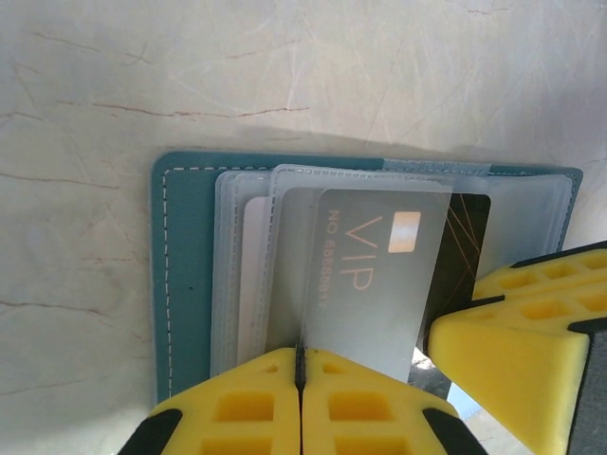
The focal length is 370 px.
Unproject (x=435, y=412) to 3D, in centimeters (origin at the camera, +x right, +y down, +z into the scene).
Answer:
(2.3, 3.0, 6.1)

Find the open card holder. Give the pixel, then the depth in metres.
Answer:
(185, 274), 0.082 metres

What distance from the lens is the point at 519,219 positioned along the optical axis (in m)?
0.13

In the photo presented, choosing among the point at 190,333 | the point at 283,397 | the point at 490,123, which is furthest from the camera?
the point at 490,123

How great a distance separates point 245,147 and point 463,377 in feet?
0.28

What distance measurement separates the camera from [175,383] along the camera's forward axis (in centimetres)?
9.0

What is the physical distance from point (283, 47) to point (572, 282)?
0.10m

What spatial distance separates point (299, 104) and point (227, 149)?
20mm

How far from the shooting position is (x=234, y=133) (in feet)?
0.26

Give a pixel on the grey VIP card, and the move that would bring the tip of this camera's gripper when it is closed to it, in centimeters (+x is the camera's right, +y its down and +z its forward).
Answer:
(378,274), offset (2.0, -2.3, 0.2)

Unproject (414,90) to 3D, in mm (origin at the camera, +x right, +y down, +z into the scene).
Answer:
(32, -37, 100)

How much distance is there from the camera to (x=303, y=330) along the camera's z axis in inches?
3.59

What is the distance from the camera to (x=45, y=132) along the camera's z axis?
0.06m

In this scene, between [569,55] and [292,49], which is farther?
[569,55]

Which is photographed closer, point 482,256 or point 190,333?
point 190,333

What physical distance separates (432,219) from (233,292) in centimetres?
5.4

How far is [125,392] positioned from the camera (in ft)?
0.28

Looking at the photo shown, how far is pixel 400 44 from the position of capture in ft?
0.31

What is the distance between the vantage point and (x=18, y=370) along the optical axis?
0.242 feet

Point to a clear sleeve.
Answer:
(285, 245)
